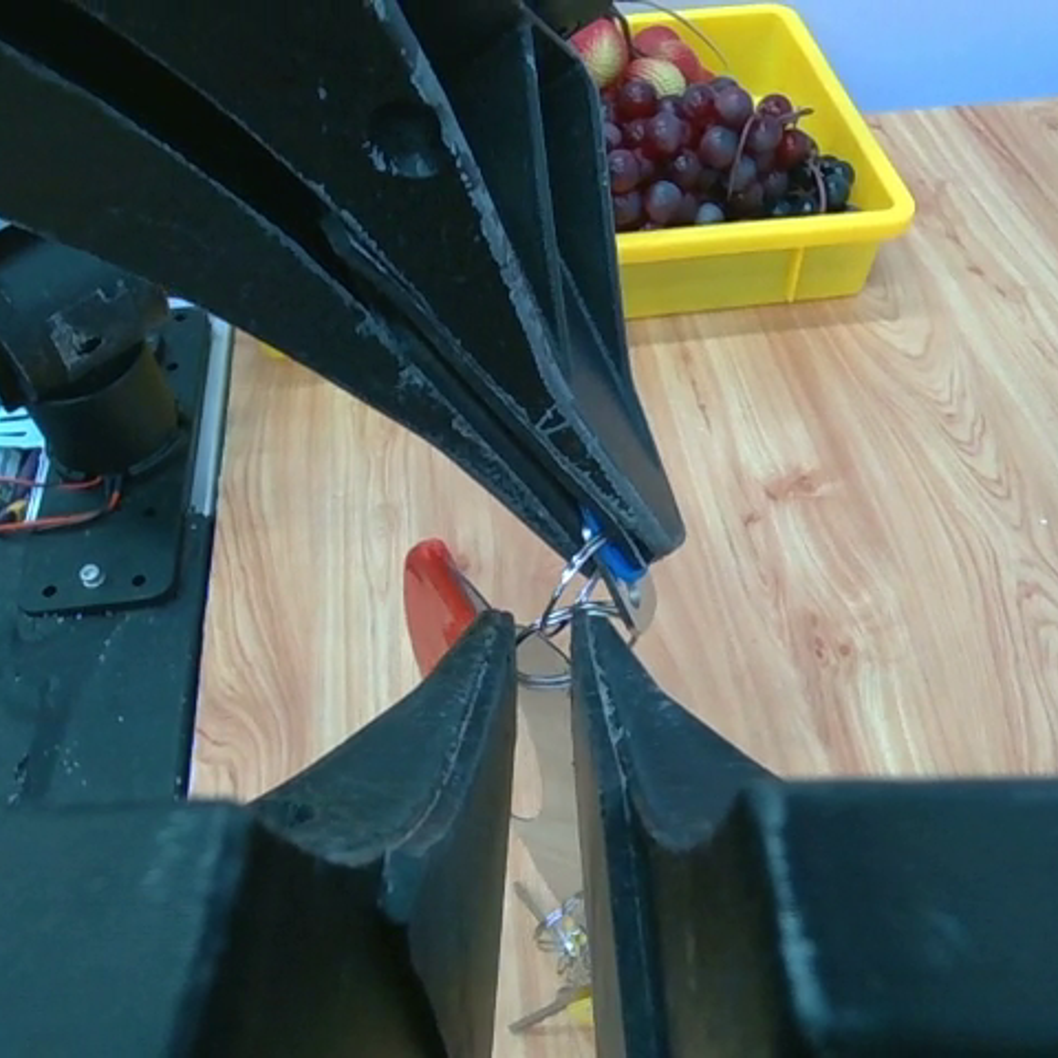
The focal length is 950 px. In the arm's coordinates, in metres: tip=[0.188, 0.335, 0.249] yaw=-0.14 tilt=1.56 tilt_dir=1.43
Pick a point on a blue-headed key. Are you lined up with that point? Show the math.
Blue-headed key: at (624, 576)
Spot straight below the gripper: (535, 995)
Error right in the picture ≈ 0.016 m
Error up in the picture ≈ 0.006 m
Picture right, in the arm's axes = (cos(yaw), sin(yaw)) = (cos(-0.14), sin(-0.14)) = (0.990, -0.140)
Picture up, in the arm's axes = (-sin(yaw), cos(yaw)) = (0.140, 0.990)
Move = error right × picture right + error up × picture up = 0.016 × (0.990, -0.140) + 0.006 × (0.140, 0.990) = (0.017, 0.004) m
Target = tip + move = (0.188, 0.335) + (0.017, 0.004) = (0.205, 0.339) m
Distance to move = √(0.017² + 0.004²) = 0.017 m
Lined up (within 0.02 m)? 0.017 < 0.02, so yes
